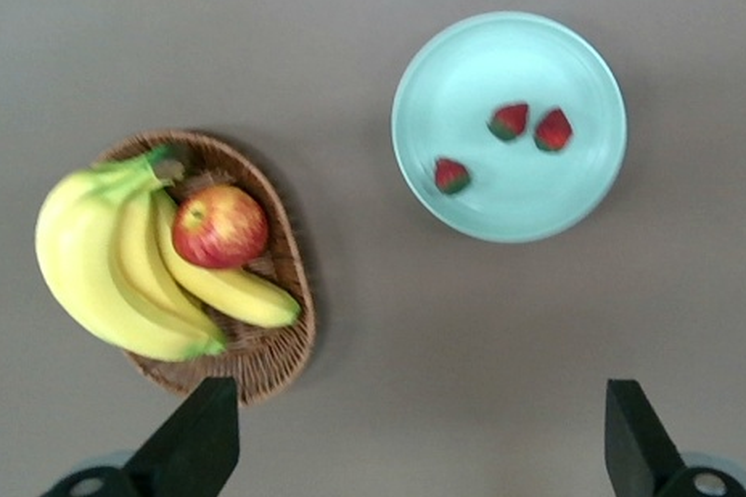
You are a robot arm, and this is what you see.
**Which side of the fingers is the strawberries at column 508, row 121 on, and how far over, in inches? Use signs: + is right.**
+1.9

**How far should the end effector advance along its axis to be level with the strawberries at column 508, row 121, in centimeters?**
36.9

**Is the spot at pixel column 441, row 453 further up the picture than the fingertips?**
no

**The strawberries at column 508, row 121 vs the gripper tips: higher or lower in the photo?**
higher

